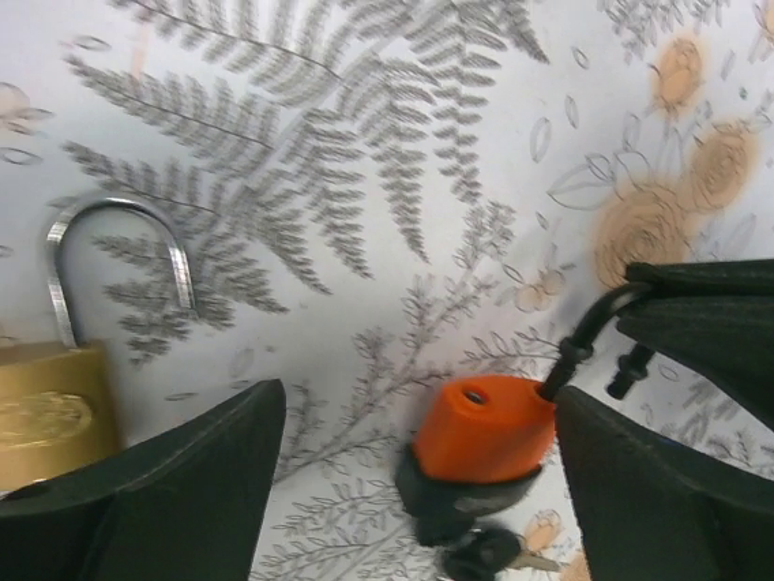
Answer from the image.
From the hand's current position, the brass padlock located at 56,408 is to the left.
